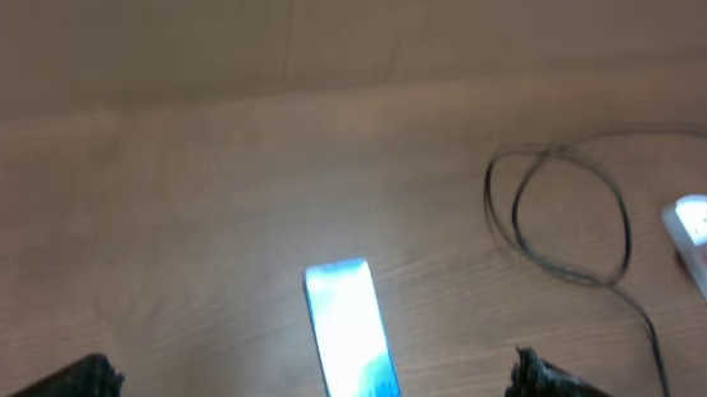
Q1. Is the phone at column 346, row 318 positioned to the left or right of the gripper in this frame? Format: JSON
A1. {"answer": "right"}

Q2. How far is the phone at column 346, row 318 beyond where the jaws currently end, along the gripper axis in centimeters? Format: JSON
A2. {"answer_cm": 30.0}

